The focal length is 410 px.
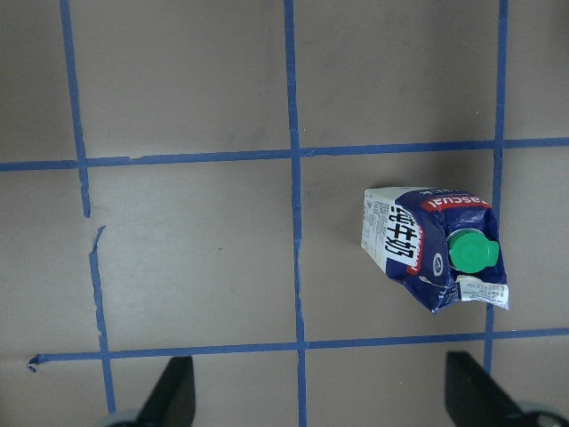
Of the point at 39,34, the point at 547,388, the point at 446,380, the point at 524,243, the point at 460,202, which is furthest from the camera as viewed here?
the point at 547,388

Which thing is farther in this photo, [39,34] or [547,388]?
[547,388]

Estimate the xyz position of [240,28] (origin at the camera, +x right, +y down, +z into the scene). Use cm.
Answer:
(-5.0, -20.3, 45.4)

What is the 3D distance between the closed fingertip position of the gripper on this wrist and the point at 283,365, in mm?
389

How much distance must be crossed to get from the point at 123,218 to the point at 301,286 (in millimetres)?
228

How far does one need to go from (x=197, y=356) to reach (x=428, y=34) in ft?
1.538

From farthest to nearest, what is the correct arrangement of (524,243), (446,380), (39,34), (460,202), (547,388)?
(547,388)
(524,243)
(39,34)
(460,202)
(446,380)

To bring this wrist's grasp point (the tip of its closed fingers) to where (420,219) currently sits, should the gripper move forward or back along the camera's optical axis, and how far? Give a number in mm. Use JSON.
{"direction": "forward", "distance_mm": 171}

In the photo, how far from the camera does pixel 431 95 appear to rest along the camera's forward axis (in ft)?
1.545

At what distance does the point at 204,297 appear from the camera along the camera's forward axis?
50.7cm

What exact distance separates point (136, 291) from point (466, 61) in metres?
0.469

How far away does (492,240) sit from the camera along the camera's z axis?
1.005ft

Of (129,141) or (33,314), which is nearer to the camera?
(129,141)

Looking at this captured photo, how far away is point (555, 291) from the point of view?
0.516m

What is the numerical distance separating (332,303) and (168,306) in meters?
0.202

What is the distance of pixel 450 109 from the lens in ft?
1.555

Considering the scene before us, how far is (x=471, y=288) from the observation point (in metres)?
0.305

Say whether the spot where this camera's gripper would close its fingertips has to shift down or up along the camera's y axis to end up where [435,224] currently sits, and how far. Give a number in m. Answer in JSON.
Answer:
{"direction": "up", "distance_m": 0.049}

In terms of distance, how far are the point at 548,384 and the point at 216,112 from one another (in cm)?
54.8

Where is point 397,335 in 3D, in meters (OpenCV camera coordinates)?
(0.141, 0.154, 0.522)

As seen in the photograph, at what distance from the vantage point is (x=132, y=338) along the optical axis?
0.514 m

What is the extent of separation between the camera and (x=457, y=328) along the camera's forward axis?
0.522m

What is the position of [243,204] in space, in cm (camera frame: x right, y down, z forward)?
(-5.1, -1.1, 48.8)

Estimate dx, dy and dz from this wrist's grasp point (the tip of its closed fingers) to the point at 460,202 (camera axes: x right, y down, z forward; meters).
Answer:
(0.124, -0.066, 0.161)

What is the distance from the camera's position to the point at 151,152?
47.5 cm

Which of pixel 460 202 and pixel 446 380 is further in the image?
pixel 460 202

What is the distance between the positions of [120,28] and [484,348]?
578 millimetres
